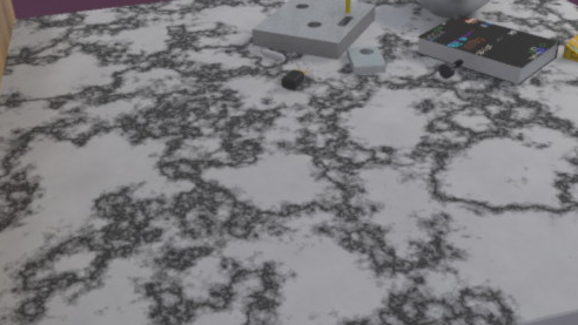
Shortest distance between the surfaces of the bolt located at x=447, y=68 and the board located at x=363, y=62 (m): 0.080
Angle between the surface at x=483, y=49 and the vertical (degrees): 88
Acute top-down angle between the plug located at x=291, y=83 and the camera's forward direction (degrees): 28
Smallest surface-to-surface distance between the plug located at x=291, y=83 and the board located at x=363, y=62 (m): 0.074
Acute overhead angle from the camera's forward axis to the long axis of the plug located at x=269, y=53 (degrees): 49
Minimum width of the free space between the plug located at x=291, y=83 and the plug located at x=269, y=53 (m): 0.051
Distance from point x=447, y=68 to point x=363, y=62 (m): 0.129
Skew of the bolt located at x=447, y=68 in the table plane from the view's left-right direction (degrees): 47
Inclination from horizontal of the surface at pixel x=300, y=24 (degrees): 0
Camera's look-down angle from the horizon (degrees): 34
